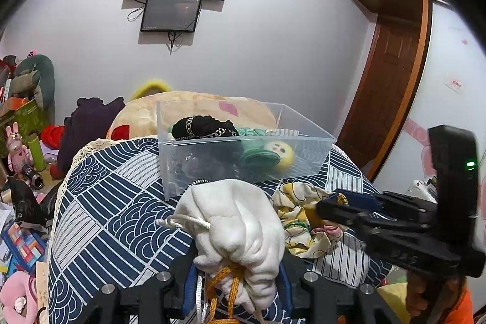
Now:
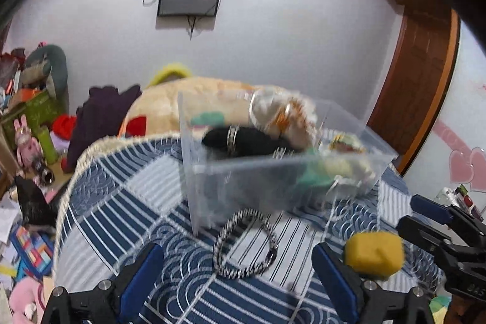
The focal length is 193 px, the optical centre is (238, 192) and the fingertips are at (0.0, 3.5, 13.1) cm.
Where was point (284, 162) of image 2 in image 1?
[226, 139]
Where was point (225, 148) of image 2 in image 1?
[185, 132]
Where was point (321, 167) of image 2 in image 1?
[260, 145]
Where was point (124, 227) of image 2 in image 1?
[113, 198]
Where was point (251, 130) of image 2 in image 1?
[204, 117]
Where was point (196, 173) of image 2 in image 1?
[164, 148]
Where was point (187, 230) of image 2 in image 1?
[160, 198]
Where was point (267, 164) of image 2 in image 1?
[213, 141]
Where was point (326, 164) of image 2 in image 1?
[264, 142]
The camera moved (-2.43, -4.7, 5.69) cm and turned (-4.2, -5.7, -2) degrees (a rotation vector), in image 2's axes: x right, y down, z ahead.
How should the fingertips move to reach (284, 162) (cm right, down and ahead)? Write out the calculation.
Match in image 1: (226, 139)
Lens distortion: small
Without the rotation = (226, 139) rotated by (4.2, 5.7, 2) degrees = (247, 123)
Shift in y = 123 − 162 = -39 px
Pixels from centre = 123 − 192 = -69 px
Depth = (focal length × move down − pixels from centre × move ahead) ÷ shift = (193 × (-4.7) − (-69) × 5.69) ÷ (-39) = (-907.1 − (-392.61)) ÷ (-39) = -514.49 ÷ (-39) = 13.2 cm
Right of the camera = (x − centre x) × depth ÷ focal length = (284 − 238) × 13.2 ÷ 193 = 3.1 cm
Down from the camera = (y − centre y) × depth ÷ focal length = (162 − 192) × 13.2 ÷ 193 = -2.1 cm
From the fingertips = (right, down, depth) − fingertips = (3.1, -2.1, 13.2) − (0.0, 3.5, 13.1) = (3.1, -5.6, 0.1) cm
Between the fingers? no
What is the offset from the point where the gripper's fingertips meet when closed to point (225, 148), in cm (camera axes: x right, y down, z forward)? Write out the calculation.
Match in image 1: (185, 132)
Lens distortion: too large to triangulate
Estimated depth ≈ 14.5 cm
Right of the camera = (x − centre x) × depth ÷ focal length = (225 − 238) × 14.5 ÷ 193 = -1.0 cm
Down from the camera = (y − centre y) × depth ÷ focal length = (148 − 192) × 14.5 ÷ 193 = -3.3 cm
From the fingertips = (right, down, depth) − fingertips = (-1.0, -3.3, 14.5) − (0.0, 3.5, 13.1) = (-1.0, -6.8, 1.4) cm
Between the fingers? no
